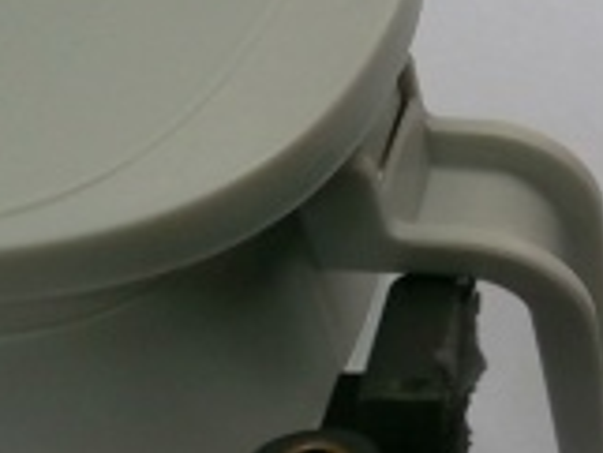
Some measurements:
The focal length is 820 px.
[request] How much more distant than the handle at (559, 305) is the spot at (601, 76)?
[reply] about 6.7 in
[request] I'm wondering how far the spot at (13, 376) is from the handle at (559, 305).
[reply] about 2.2 in
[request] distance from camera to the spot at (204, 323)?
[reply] about 3.1 in
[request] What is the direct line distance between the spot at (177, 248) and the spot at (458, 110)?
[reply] about 8.0 in
